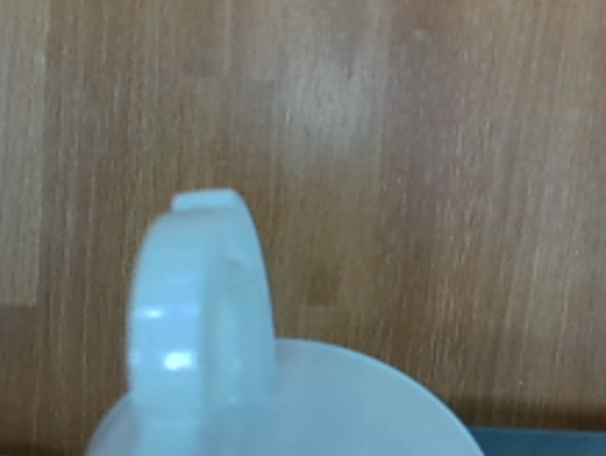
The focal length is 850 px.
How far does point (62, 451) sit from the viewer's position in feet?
0.682

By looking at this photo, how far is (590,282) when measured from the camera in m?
0.219

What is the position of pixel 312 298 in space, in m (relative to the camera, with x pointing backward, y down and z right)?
(-0.212, 0.018, 0.002)

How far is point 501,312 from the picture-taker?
0.712 feet

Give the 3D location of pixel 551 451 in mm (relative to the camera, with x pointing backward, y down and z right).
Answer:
(-199, 52, 58)

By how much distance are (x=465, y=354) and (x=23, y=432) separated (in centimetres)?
11.2

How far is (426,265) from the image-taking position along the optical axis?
0.704 feet

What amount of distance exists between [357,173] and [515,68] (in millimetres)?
47

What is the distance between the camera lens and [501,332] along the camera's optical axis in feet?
0.714

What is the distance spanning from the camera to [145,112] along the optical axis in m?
0.205

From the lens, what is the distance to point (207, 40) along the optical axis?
20.6 cm

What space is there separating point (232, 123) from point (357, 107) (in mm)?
31

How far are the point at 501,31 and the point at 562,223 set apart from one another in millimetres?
50

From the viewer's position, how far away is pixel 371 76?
0.690ft

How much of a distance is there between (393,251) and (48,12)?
0.329 feet

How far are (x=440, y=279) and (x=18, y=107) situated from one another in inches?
4.36

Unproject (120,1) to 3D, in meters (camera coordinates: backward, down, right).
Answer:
(-0.203, -0.053, -0.043)

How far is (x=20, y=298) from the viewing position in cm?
20.5
